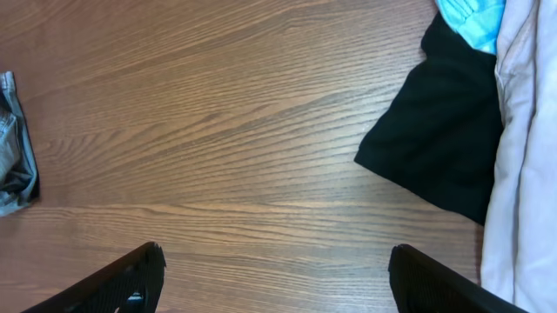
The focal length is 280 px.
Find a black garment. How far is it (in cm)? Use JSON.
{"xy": [435, 138], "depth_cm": 26.2}
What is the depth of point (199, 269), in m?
0.40
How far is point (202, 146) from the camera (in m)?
0.38
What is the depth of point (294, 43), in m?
0.32
